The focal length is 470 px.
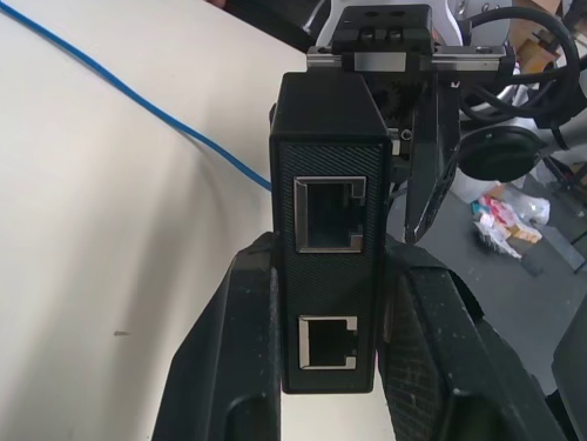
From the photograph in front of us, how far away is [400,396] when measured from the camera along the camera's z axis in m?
0.07

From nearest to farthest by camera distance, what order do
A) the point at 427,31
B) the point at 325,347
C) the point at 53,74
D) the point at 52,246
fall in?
the point at 325,347 < the point at 427,31 < the point at 52,246 < the point at 53,74

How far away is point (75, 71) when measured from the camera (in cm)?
33.9

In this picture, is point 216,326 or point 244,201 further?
point 244,201

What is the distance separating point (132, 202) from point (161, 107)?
12.0cm

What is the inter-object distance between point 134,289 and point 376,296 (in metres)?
0.17

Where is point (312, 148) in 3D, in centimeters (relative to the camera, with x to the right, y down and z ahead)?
(0.3, -1.2, 8.0)

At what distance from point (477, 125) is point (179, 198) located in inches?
7.82

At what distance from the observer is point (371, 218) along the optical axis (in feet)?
0.27

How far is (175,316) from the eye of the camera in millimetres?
231

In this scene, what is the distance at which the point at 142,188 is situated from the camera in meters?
0.28

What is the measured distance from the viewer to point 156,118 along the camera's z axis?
349 mm

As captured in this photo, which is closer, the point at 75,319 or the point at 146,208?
the point at 75,319

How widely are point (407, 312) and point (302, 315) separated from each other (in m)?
0.02

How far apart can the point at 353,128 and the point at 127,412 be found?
16.1cm

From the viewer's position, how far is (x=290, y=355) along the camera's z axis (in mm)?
91

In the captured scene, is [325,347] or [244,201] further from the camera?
[244,201]

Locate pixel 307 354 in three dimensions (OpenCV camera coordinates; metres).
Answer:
(0.003, 0.026, 0.092)

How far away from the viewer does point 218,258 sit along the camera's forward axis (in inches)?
10.87

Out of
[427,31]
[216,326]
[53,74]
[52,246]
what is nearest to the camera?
[216,326]

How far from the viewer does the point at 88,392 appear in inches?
7.21

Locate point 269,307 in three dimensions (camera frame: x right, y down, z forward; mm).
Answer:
(-4, 13, 70)
